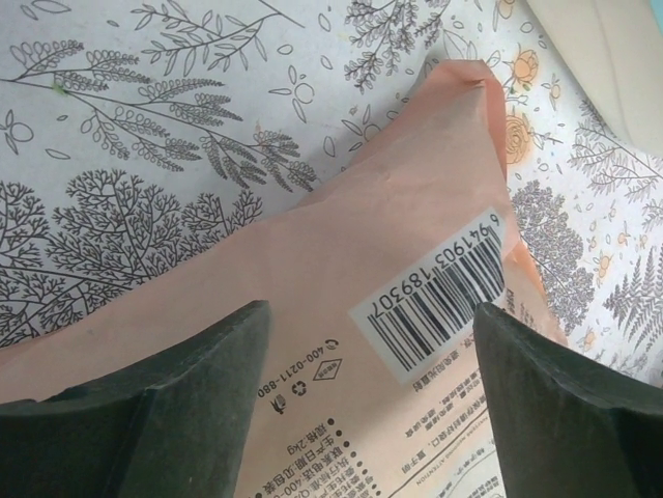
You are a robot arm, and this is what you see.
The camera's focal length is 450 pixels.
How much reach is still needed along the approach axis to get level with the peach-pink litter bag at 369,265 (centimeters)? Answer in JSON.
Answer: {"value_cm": 1.6}
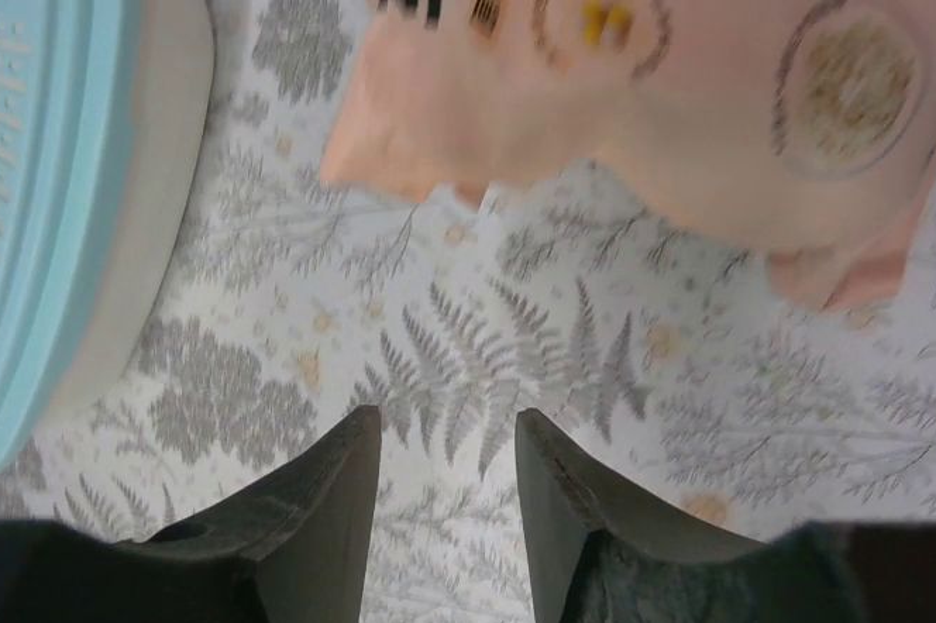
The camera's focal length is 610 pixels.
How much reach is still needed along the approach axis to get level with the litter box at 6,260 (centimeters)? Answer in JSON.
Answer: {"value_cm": 10.5}
